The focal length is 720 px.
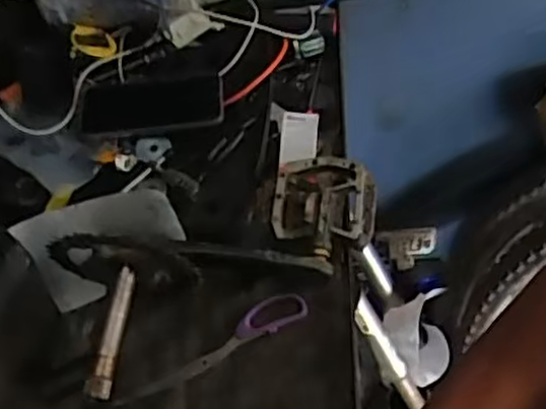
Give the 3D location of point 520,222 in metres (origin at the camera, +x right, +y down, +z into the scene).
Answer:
(0.383, 0.029, 1.095)

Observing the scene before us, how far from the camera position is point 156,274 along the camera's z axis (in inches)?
27.34

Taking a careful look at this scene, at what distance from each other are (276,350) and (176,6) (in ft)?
1.395

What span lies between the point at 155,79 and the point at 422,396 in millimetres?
685

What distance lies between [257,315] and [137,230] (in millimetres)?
145

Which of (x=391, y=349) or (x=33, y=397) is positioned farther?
(x=391, y=349)

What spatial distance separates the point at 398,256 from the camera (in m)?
1.385

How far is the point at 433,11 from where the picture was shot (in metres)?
0.987

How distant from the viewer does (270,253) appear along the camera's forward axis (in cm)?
68.5

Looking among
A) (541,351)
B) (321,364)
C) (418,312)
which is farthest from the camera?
(418,312)

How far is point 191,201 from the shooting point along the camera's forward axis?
732mm

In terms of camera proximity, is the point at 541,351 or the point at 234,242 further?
the point at 234,242

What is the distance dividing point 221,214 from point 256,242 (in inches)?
1.84

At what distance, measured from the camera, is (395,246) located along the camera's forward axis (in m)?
1.371

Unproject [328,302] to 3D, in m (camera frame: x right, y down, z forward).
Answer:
(0.054, 0.095, 0.693)

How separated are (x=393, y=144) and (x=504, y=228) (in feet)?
0.748

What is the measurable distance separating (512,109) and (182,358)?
2.303ft

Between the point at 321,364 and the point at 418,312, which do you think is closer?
the point at 321,364

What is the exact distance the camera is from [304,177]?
2.477 feet

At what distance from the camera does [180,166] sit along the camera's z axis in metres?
0.761

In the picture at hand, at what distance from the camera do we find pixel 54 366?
670mm

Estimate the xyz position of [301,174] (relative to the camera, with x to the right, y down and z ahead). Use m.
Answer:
(0.031, -0.032, 0.755)

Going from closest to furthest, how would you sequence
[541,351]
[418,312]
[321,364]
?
[541,351], [321,364], [418,312]
